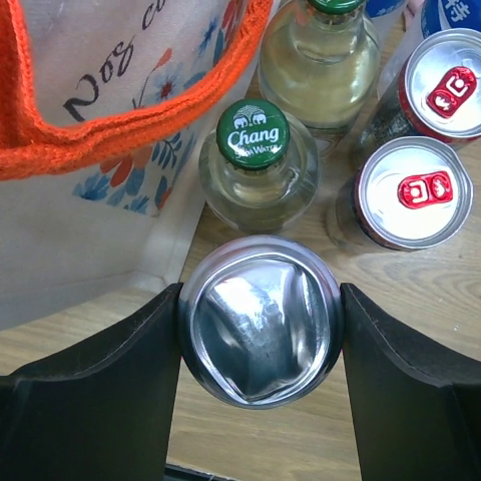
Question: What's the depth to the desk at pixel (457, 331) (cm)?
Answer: 31cm

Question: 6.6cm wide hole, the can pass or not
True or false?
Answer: true

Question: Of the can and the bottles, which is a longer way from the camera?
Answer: the bottles

